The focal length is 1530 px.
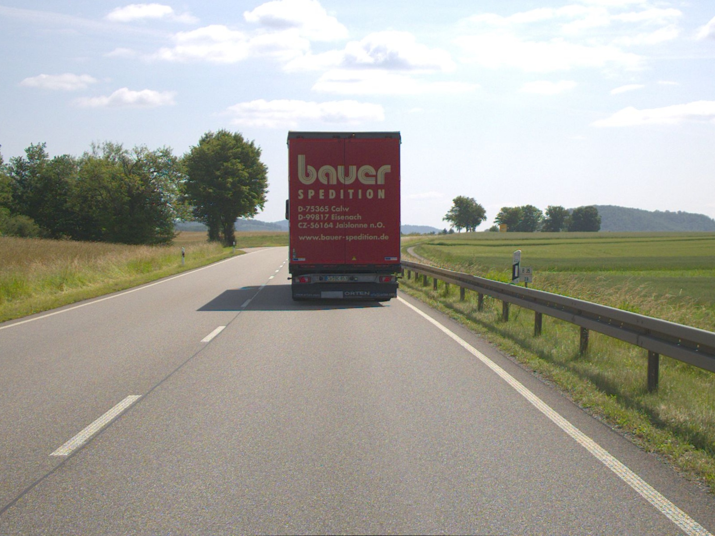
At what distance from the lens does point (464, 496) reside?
9.16 m

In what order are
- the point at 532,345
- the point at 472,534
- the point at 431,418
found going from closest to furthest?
the point at 472,534
the point at 431,418
the point at 532,345

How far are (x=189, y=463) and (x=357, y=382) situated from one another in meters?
6.00

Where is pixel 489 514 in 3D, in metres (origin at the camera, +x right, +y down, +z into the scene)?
(0.74, 1.38, 8.59)

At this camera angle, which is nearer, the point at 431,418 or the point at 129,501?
the point at 129,501

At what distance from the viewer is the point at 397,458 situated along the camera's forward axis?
1069 cm

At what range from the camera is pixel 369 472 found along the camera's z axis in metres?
10.1

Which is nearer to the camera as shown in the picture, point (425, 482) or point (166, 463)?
point (425, 482)

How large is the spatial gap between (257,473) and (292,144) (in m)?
23.9

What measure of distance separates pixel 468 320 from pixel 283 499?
19.5 metres

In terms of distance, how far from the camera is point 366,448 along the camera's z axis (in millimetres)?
11272

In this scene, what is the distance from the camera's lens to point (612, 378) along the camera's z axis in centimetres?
1564

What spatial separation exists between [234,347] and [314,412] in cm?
792

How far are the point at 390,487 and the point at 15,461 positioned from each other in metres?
2.76

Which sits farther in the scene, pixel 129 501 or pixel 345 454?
pixel 345 454

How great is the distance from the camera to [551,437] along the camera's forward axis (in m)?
11.9

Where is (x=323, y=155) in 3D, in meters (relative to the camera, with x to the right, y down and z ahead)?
(-0.74, -2.48, 33.83)

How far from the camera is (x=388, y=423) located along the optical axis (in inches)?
504

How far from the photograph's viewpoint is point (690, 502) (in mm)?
8926

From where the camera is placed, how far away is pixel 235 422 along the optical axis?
1281 centimetres

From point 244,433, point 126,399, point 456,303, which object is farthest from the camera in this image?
point 456,303

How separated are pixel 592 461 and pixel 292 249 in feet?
77.3

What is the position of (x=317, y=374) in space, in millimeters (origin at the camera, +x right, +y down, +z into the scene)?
(-451, 1196, 17337)
